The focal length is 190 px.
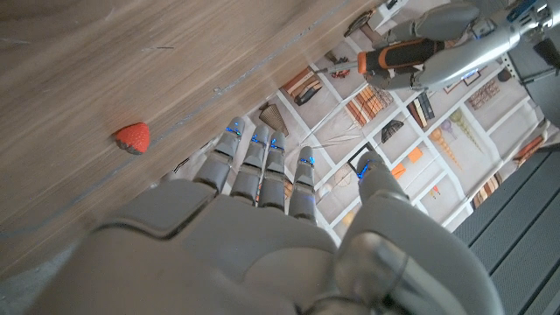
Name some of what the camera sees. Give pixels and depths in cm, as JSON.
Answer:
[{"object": "red toy fruit", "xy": [132, 137], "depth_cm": 29.6}]

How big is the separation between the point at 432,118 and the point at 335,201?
49.7 cm

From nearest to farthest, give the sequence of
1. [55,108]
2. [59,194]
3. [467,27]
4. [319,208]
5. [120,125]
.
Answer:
[55,108]
[467,27]
[120,125]
[59,194]
[319,208]

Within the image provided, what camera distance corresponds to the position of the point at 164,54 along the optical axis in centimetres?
23.8

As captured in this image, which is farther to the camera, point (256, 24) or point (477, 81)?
point (477, 81)

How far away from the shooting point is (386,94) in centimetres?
75.5

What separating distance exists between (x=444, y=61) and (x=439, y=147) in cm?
66.2

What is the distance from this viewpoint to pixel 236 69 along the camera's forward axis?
389 mm

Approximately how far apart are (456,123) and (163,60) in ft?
3.275

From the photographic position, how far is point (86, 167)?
31.7 centimetres

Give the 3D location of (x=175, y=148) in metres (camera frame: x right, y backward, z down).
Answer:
(-0.285, -0.512, -0.039)

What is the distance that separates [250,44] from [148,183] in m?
0.502

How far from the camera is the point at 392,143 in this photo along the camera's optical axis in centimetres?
75.6

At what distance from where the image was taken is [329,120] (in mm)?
729

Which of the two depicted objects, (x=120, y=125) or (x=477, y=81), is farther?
(x=477, y=81)

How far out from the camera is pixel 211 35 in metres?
0.264

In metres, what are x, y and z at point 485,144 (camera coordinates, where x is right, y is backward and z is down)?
(0.817, -0.788, -0.073)

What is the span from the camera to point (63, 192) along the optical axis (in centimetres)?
33.3
